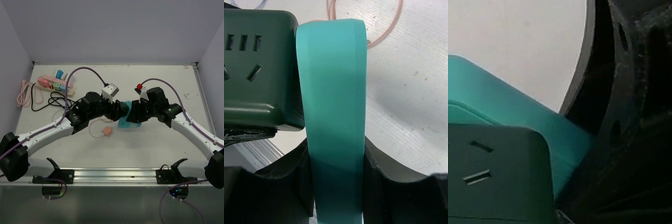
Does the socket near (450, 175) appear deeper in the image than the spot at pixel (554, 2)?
no
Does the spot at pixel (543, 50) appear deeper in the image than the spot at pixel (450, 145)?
yes
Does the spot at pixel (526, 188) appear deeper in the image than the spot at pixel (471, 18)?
no
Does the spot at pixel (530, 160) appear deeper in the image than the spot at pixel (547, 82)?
no
